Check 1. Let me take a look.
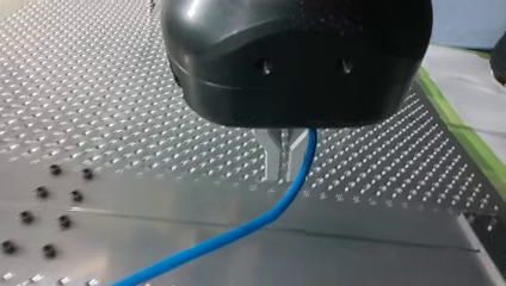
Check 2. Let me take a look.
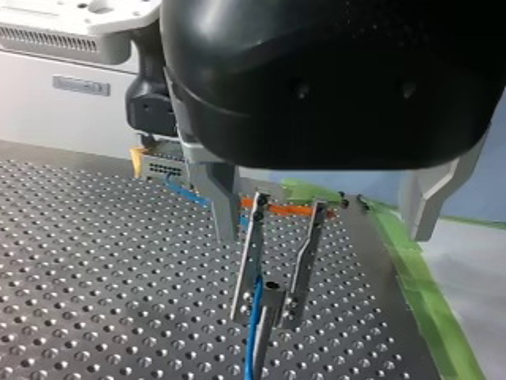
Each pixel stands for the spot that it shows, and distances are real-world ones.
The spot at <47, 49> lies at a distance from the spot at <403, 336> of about 33.7 cm.
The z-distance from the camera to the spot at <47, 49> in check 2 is 29.3 cm.
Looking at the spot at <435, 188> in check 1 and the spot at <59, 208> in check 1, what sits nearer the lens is the spot at <59, 208> in check 1.
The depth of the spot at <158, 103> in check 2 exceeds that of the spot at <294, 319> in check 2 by 15.6 cm.
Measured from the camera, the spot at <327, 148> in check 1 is 48.1 cm away.
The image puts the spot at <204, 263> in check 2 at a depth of 45.4 cm.
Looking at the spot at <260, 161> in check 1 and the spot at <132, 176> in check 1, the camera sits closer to the spot at <132, 176> in check 1.
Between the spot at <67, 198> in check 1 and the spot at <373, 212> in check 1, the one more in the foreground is the spot at <67, 198> in check 1.
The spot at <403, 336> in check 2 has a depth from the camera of 39.6 cm.
